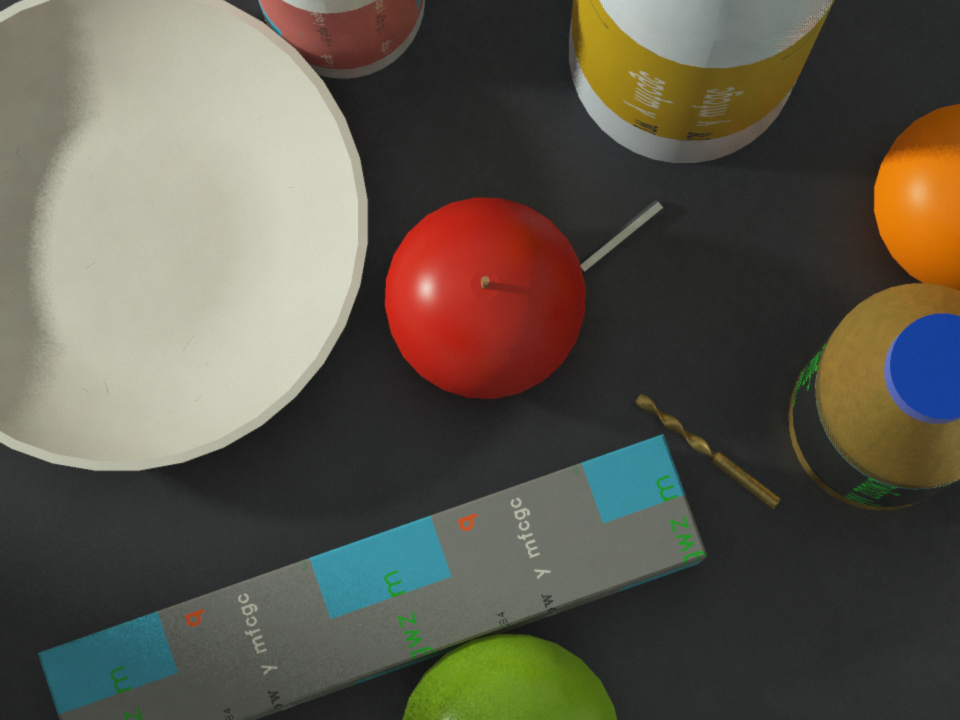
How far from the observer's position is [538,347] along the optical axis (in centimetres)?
100.6

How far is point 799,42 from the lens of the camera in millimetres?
920

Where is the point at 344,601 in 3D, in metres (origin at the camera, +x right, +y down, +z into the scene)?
(-0.042, 0.075, 1.001)

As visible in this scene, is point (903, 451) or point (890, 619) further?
point (890, 619)

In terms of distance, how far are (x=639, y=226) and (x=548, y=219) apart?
4.3cm

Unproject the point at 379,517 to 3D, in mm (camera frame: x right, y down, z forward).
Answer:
(-33, 51, 1049)

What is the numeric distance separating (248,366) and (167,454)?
0.143ft

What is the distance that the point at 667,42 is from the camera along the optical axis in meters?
0.895

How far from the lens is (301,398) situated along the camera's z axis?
1054 mm

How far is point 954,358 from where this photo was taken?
0.908 metres

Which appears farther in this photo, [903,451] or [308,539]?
[308,539]

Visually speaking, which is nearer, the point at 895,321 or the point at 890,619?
the point at 895,321

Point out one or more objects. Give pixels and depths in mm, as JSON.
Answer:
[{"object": "box", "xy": [389, 597], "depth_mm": 1001}, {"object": "bowl", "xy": [164, 228], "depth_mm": 1056}]

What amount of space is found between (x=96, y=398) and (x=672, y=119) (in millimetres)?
208

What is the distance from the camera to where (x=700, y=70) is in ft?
3.010

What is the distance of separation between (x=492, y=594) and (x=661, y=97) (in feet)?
0.535

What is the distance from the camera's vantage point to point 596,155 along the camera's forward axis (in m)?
1.063

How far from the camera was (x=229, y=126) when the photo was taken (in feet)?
3.468
